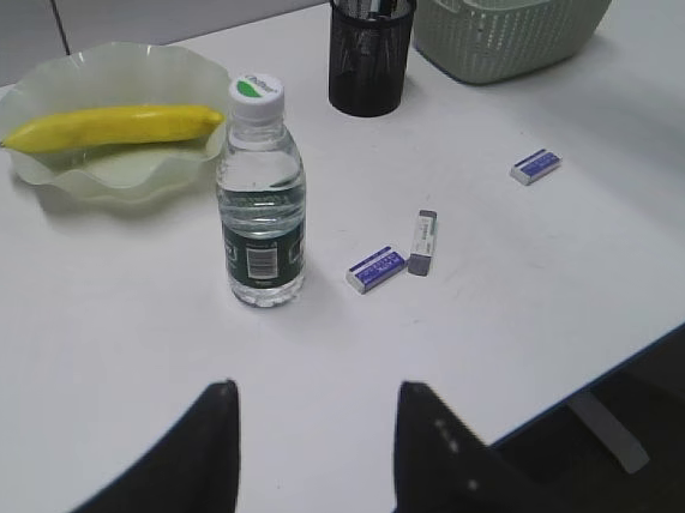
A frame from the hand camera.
1. Please say if the bottle at column 259, row 176 is on the left or right of the tool. Answer in a sentence.
In this image, the bottle at column 259, row 176 sits on the gripper's left.
2. From the tips of the fingers, how far forward along the approach axis is the bottle at column 259, row 176? Answer in a sentence.
The gripper's remaining advance to be level with the bottle at column 259, row 176 is 250 millimetres.
3. Which way is the eraser at column 379, row 266 from the fingertips, left or right, and how far? Answer in a sentence.
Laterally, the eraser at column 379, row 266 lies away from the gripper tips by 54 millimetres right.
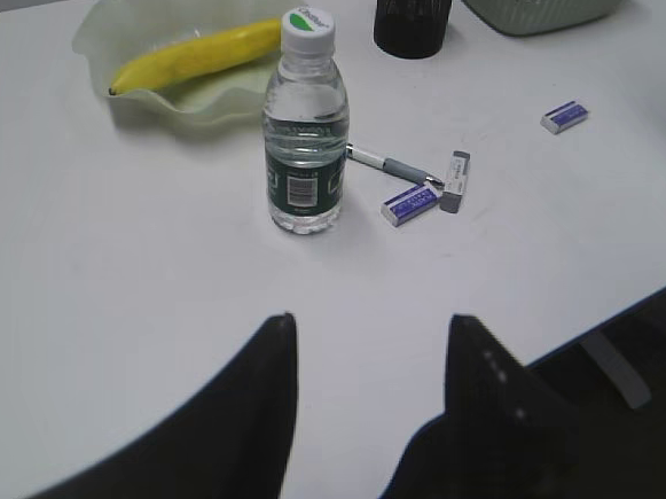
4. Please say if the bottle at column 306, row 103 is on the left or right of the tool. Answer in a sentence.
In this image, the bottle at column 306, row 103 sits on the gripper's left.
5. From the tips of the fingers, how far forward along the approach axis is the banana at column 177, row 63? Answer in a sentence.
The gripper's remaining advance to be level with the banana at column 177, row 63 is 412 millimetres.
6. Which way is the banana at column 177, row 63 from the fingertips, left or right, and how far? Answer in a sentence.
Laterally, the banana at column 177, row 63 lies away from the gripper tips by 166 millimetres left.
